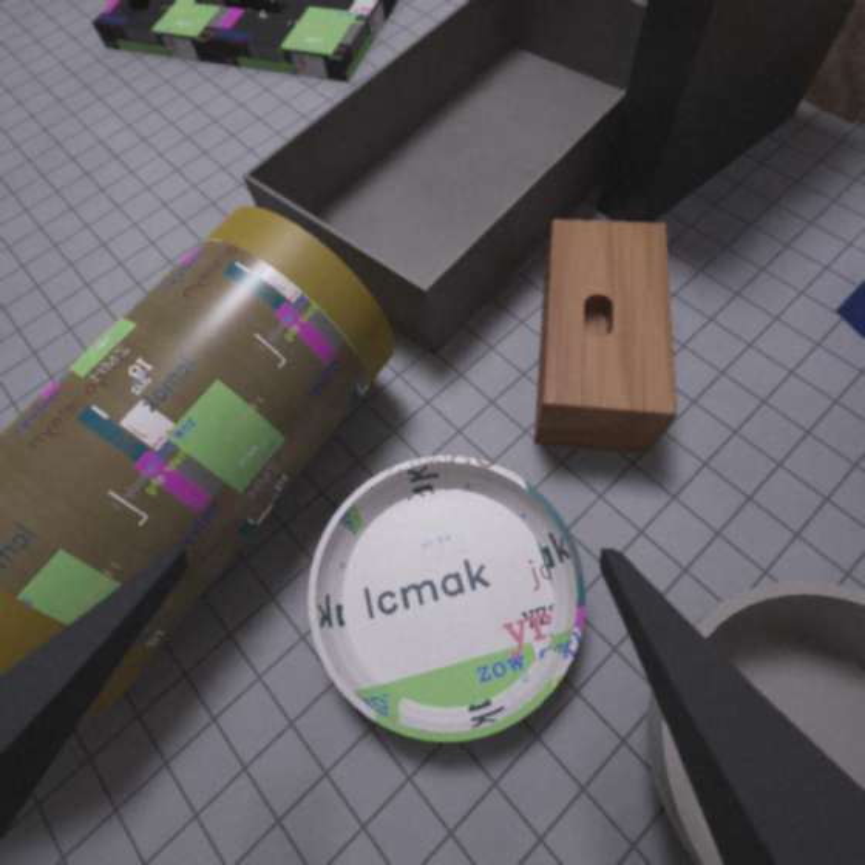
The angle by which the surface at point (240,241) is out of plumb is 84 degrees.
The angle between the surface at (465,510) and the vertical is 90 degrees.
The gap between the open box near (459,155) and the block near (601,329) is 1 centimetre.
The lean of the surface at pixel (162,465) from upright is 52 degrees.
